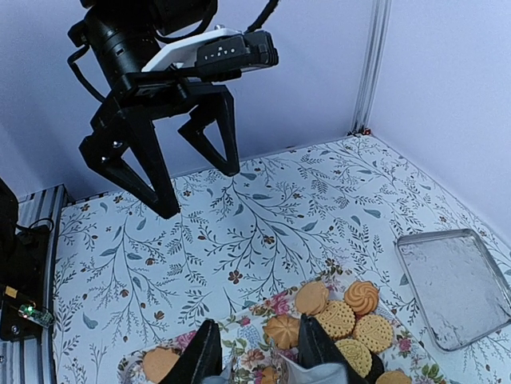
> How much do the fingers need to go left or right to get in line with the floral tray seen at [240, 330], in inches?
left by 0.7 inches
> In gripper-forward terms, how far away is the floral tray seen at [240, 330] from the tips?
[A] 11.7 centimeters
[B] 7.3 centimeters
A
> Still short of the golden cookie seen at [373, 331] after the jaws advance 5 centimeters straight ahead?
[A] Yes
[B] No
A
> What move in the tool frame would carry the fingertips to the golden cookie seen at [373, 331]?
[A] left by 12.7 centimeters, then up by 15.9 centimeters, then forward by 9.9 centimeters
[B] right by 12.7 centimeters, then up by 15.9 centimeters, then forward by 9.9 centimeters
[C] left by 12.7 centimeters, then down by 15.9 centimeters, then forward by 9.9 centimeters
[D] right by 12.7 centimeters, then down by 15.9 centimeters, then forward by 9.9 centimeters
D
